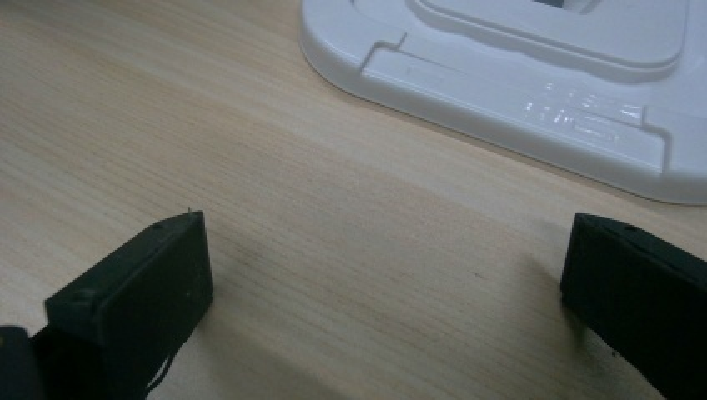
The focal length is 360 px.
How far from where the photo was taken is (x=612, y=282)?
0.234ft

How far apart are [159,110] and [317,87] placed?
2.21 inches

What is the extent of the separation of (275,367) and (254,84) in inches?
3.75

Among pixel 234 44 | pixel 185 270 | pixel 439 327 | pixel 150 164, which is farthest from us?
pixel 234 44

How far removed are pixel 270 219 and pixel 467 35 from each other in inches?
3.80

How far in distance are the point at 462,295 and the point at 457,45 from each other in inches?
3.46

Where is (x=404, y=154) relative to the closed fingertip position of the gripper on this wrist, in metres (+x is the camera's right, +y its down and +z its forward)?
(0.008, -0.021, 0.005)

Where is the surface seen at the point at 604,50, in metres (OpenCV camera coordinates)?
(0.085, -0.050, 0.121)

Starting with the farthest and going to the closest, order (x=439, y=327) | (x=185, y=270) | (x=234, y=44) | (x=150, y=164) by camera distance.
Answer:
(x=234, y=44), (x=150, y=164), (x=439, y=327), (x=185, y=270)

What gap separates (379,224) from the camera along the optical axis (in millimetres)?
107

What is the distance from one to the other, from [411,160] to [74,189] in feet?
0.35

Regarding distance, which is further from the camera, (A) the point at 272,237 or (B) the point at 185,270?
(A) the point at 272,237

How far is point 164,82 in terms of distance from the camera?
0.13 m

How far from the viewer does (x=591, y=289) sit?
76 millimetres

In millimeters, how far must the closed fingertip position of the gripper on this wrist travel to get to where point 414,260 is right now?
17

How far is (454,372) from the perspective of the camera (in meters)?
0.09

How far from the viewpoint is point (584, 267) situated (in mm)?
78

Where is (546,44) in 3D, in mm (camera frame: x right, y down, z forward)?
(67, -54, 125)

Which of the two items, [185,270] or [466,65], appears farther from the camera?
[466,65]

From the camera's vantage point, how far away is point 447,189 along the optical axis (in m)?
0.11

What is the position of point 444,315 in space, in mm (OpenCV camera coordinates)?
(24, 31, 95)

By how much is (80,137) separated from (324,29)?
0.09 m

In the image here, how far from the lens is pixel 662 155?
0.10 metres

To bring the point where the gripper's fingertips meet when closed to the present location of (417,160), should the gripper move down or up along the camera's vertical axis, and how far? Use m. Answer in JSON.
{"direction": "up", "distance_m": 0.019}

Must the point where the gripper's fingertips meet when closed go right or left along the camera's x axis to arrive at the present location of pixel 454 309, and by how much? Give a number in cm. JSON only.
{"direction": "right", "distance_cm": 1.8}

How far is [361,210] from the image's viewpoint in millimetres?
109

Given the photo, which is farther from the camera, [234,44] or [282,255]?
[234,44]
